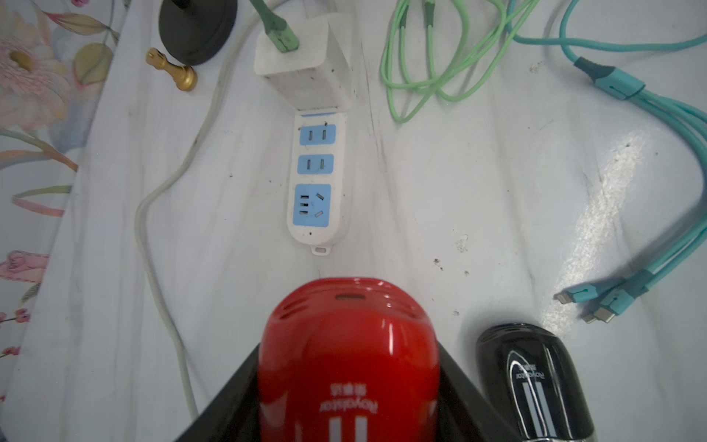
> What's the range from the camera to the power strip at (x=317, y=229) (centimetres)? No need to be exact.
Around 21 cm
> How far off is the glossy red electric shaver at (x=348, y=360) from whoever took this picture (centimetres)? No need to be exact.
Around 6 cm
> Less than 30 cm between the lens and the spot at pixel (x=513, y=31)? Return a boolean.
True
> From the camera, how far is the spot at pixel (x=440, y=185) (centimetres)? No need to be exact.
Around 21 cm
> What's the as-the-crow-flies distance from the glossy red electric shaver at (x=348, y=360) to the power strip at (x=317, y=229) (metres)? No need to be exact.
Around 0.15 m
